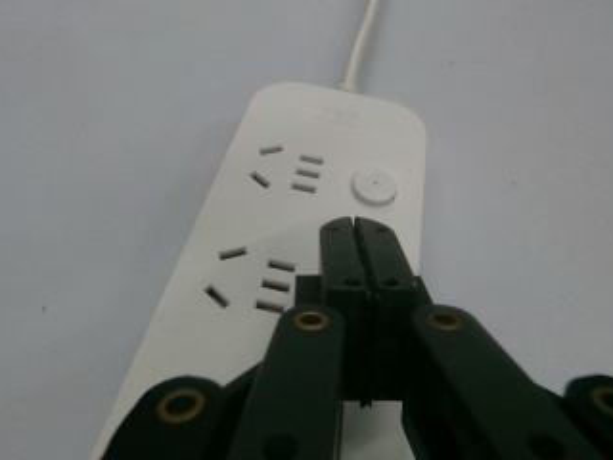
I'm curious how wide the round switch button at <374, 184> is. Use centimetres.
1.4 centimetres
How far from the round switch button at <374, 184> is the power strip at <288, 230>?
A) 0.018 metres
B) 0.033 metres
B
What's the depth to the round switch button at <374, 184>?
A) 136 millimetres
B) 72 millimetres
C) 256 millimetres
A
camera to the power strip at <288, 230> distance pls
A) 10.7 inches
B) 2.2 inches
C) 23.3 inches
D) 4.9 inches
D
